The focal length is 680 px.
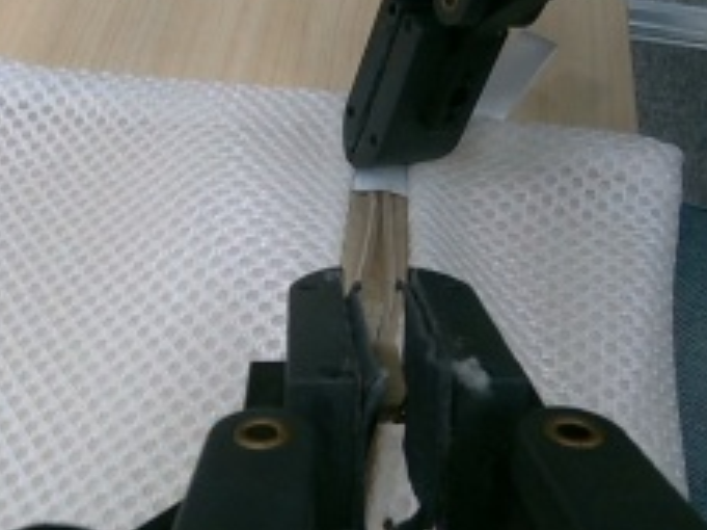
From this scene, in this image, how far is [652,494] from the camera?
6.1 centimetres

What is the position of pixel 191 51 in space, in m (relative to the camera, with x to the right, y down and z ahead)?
(-0.047, -0.062, 0.194)

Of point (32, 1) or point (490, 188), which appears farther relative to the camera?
point (32, 1)

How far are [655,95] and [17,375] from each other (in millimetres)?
1147

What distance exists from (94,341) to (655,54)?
3.947 feet

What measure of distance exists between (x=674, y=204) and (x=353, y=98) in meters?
0.079

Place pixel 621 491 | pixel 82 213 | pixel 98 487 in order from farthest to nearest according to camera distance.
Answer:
pixel 82 213 → pixel 98 487 → pixel 621 491

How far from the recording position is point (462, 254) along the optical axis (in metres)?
0.154

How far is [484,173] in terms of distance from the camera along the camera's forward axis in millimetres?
165

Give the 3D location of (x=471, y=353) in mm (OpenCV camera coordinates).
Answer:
(13, 10, 78)

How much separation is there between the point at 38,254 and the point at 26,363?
2.7cm

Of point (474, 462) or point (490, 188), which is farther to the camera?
point (490, 188)

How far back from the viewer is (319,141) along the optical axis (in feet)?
0.556

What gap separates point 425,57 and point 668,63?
1152 mm

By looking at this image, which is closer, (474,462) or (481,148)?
(474,462)

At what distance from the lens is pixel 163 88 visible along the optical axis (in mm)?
176

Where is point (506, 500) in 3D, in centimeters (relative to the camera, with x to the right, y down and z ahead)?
(1.7, 2.6, 7.5)

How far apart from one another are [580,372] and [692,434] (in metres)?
0.089

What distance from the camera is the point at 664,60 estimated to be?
1.142 metres

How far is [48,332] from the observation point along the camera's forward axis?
143mm

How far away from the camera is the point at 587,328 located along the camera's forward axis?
0.479ft

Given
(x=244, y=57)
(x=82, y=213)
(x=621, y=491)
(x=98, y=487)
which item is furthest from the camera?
(x=244, y=57)

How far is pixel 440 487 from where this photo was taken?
0.078 meters
